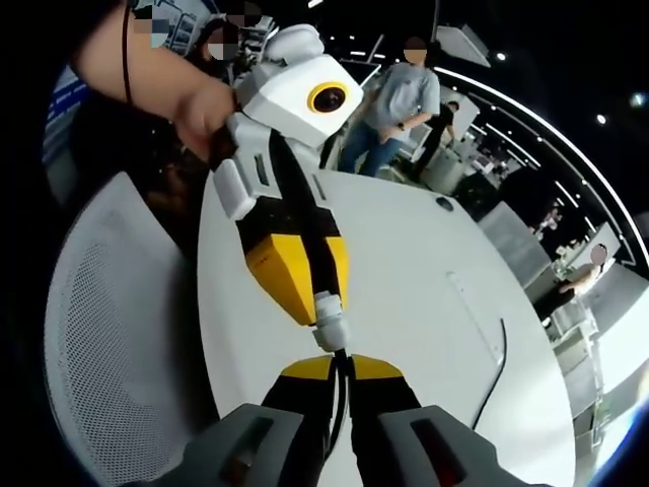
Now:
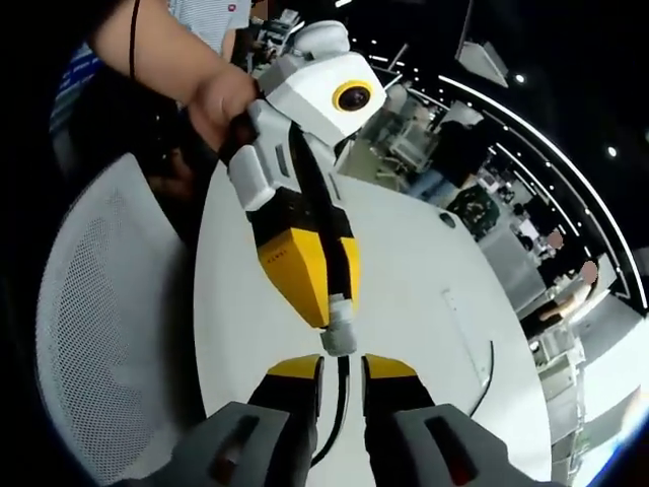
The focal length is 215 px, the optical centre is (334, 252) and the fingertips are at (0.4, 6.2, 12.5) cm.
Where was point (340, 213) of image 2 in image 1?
[325, 213]
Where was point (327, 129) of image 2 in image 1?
[306, 132]
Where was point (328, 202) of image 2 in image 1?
[311, 204]
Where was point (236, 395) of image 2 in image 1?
[249, 395]
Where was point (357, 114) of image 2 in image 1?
[334, 114]
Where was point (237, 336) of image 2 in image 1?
[245, 337]
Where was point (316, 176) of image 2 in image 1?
[299, 179]
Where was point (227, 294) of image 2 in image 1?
[230, 298]
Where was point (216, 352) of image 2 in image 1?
[225, 355]
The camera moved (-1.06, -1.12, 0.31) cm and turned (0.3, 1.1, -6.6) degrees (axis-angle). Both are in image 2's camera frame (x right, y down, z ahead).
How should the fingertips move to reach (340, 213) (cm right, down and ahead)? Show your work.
Match in image 1: (325, 213)
Lens distortion: small
With the camera's turn undone = (325, 213) rotated by (-0.3, -1.1, 6.6) degrees = (325, 213)
Parallax in x = 325 - 340 = -15 px
Pixels from centre = 325 - 334 = -9 px
Depth = (focal length · move right - pixels from centre · move ahead) / parallax = (215 · (-1.06) - (-9) · 0.31) / (-15) = (-227.9 - (-2.79)) / (-15) = -225.11 / (-15) = 15.0 cm
Right of the camera = (x - centre x) · depth / focal length = (340 - 334) · 15.0 / 215 = 0.4 cm
Down from the camera = (y - centre y) · depth / focal length = (213 - 252) · 15.0 / 215 = -2.7 cm
From the fingertips = (right, down, depth) - fingertips = (0.4, -2.7, 15.0) - (0.4, 6.2, 12.5) = (0.0, -8.9, 2.5) cm
Is that point where the fingertips would close? no
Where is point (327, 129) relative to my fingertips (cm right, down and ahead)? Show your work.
Match in image 1: (306, 132)
Lens distortion: too large to triangulate
Depth by eye ≈ 14.0 cm
Right of the camera ≈ -0.5 cm
Down from the camera ≈ -9.1 cm
From the fingertips = (right, down, depth) - fingertips = (-0.5, -9.1, 14.0) - (0.4, 6.2, 12.5) = (-0.9, -15.3, 1.5) cm
Is that point where the fingertips would close? no
